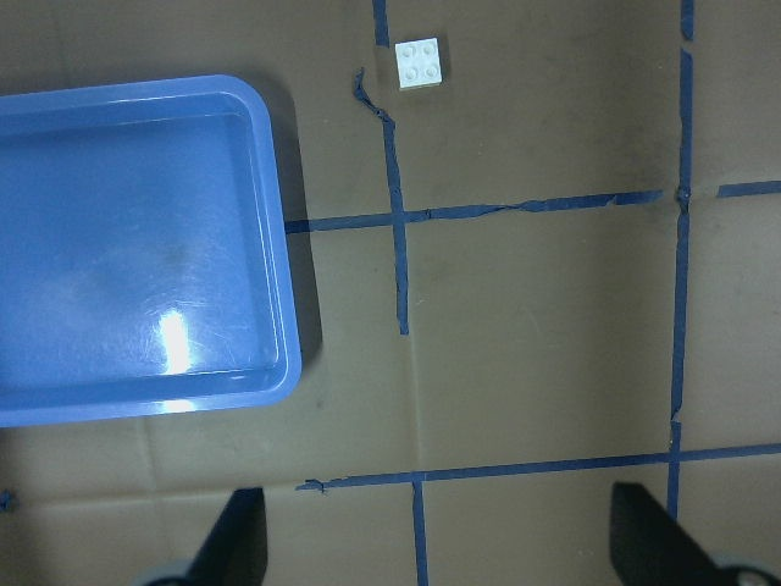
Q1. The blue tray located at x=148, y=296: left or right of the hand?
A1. left

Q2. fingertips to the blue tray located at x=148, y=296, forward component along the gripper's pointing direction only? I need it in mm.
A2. 327

